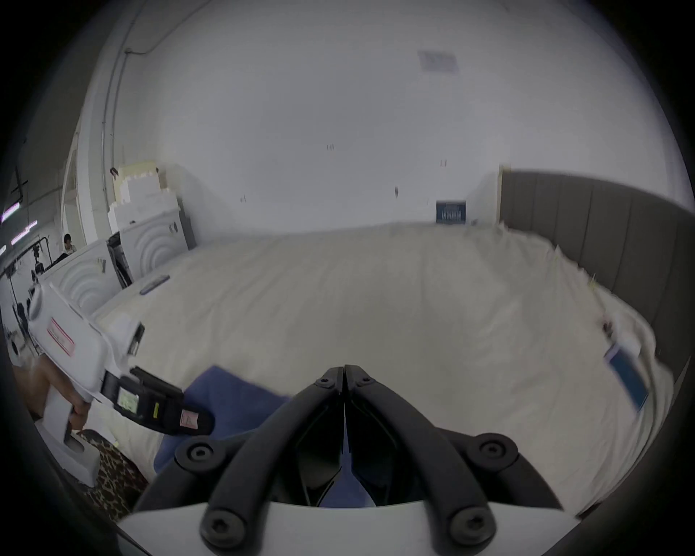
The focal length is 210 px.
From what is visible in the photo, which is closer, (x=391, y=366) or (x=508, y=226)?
(x=391, y=366)

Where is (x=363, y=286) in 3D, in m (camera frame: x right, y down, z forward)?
(0.037, 0.019, 0.477)

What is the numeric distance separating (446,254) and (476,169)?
74.7 cm

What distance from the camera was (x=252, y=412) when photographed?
0.211m

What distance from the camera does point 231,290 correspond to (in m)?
0.533

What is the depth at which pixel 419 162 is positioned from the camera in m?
0.949

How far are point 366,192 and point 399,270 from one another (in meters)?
0.717

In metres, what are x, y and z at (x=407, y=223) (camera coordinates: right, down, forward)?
(0.325, -0.300, 1.066)

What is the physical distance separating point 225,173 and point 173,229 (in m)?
0.585

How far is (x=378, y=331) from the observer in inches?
13.54

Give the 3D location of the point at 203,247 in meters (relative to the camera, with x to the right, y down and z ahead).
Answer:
(-0.993, -0.214, 1.176)

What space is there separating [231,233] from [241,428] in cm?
145.3

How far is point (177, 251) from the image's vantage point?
3.948 ft

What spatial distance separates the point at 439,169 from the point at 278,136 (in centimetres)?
94.7

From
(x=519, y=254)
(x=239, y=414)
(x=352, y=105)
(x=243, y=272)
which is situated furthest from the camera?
(x=352, y=105)

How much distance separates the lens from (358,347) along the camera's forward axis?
1.041 feet

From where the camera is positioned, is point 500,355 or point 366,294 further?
point 366,294

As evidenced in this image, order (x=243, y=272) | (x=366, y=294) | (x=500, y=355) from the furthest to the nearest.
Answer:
1. (x=243, y=272)
2. (x=366, y=294)
3. (x=500, y=355)

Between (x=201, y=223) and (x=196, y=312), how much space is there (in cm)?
130.9

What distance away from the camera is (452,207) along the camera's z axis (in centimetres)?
102.1

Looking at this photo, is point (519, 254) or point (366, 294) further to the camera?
point (519, 254)

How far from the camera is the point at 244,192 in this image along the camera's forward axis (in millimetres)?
1183

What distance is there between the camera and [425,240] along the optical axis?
27.99 inches
